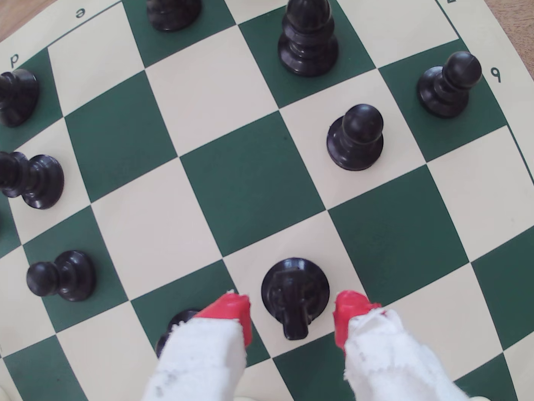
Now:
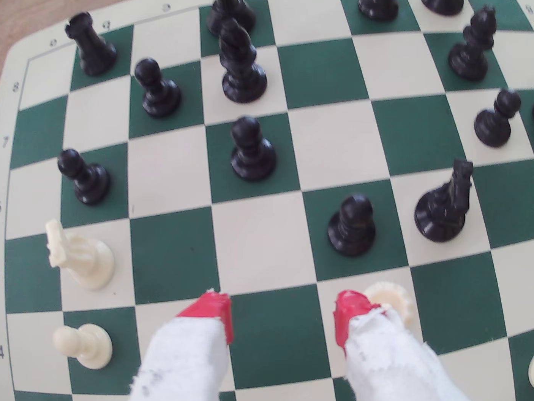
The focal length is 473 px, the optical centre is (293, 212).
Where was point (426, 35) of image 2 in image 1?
[242, 25]
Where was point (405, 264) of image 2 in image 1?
[273, 354]
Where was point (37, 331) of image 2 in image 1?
out of view
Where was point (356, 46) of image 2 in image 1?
[156, 80]
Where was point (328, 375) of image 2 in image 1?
out of view
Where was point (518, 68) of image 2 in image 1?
[387, 28]
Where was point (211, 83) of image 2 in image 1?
hidden
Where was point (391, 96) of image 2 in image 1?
[210, 140]
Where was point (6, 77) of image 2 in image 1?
out of view
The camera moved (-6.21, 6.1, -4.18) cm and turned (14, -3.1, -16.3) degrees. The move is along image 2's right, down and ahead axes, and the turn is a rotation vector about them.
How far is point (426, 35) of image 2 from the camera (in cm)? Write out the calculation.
Same point in image 1: (242, 25)
Lens distortion: too large to triangulate
Depth: about 21.6 cm
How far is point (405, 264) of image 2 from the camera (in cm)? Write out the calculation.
Same point in image 1: (273, 354)
Lens distortion: too large to triangulate
Depth: about 18.1 cm
